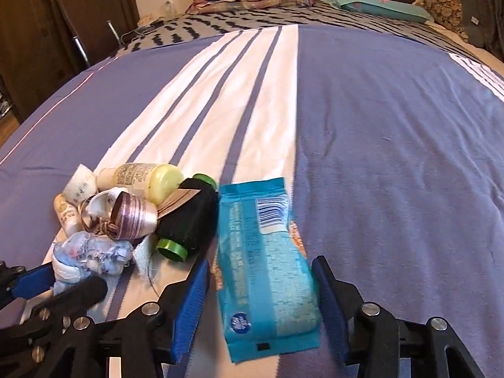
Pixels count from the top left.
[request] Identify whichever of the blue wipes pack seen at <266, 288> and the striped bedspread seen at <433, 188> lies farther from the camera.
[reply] The striped bedspread is further away.
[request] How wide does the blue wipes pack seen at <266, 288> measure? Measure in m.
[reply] I'd say 0.041 metres.
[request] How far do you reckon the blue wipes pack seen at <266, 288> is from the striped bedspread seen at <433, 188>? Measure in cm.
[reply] Approximately 14.2 centimetres.
